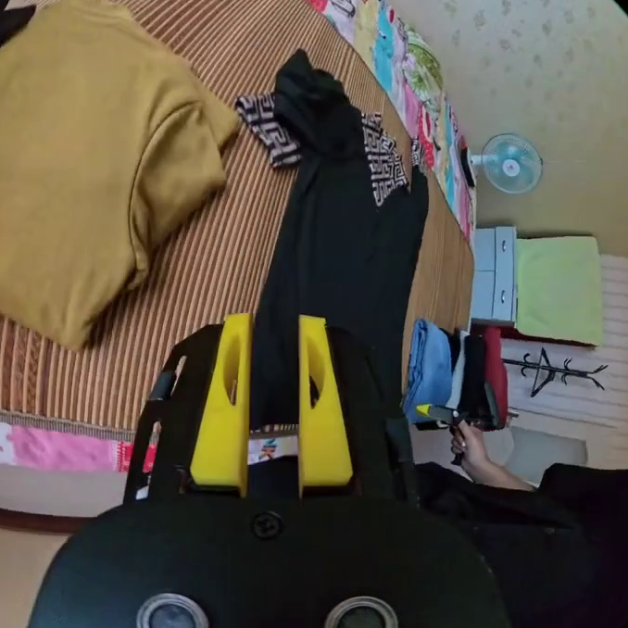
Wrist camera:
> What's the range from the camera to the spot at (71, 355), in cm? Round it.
19 cm
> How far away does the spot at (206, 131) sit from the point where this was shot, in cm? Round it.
24 cm
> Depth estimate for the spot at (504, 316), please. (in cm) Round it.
197 cm
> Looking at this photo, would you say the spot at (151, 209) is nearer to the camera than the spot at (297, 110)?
Yes
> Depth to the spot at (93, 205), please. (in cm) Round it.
15 cm
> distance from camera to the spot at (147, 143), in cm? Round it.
17 cm
